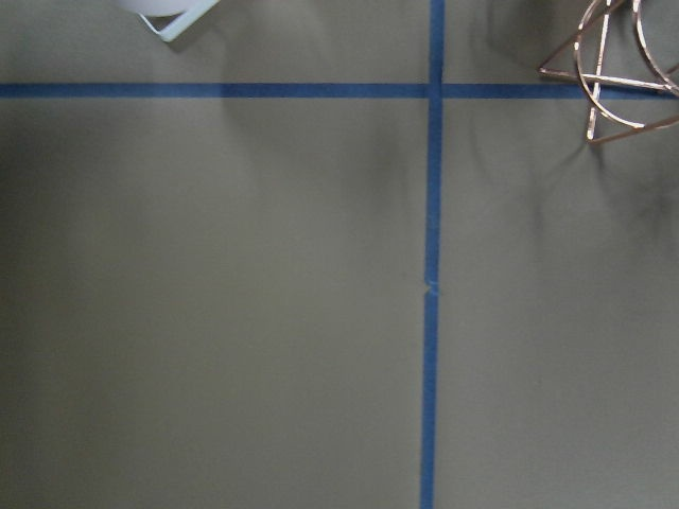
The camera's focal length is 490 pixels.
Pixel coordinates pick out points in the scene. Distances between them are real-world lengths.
Measured point to point, point (592, 372) and point (51, 383) are 384 millimetres apart.
The vector from point (40, 32) to point (169, 467) has a length of 316 millimetres.
Point (169, 467) lies at roughly 354 millimetres from the camera.
